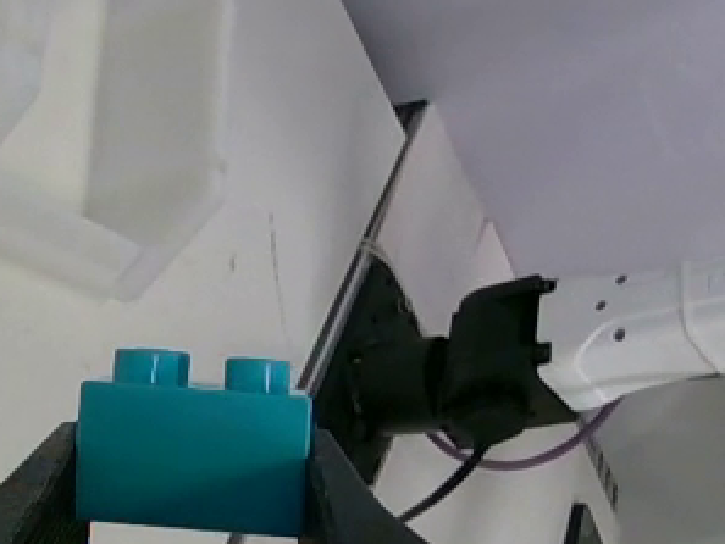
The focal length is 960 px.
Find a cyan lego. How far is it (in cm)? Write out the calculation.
Position in the image: (174, 454)
Edge pixels: (79, 431), (308, 451)
Span in pixels = √((308 - 79)² + (451 - 431)²) = 230 px
Actual span ≈ 3.1 cm
Depth = focal length × actual span / span in pixels = 960 × 3.1 / 230 = 12.9 cm
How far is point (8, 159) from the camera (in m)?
0.425
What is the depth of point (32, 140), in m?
0.439
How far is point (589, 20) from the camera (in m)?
0.708
